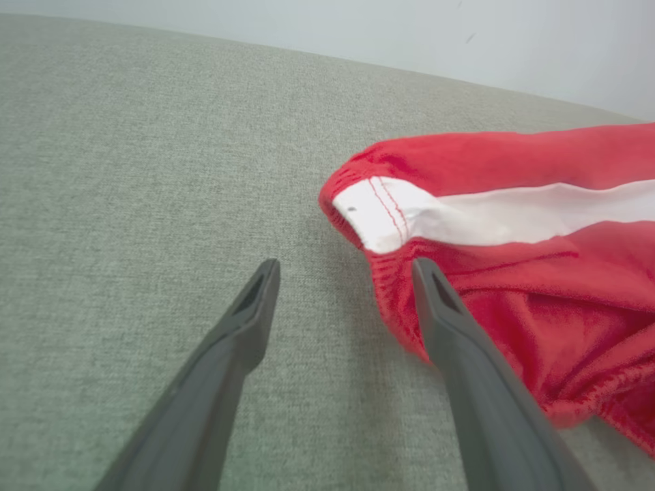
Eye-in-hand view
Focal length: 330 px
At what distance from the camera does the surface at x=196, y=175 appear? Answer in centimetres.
17.0 cm.
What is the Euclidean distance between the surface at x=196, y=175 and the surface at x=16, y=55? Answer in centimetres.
17.6 cm.
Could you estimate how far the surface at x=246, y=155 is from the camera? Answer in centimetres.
18.5 cm.
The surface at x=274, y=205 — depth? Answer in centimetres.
16.6 cm.
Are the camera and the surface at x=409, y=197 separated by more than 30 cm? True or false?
False.
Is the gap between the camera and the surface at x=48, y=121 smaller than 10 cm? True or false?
False.
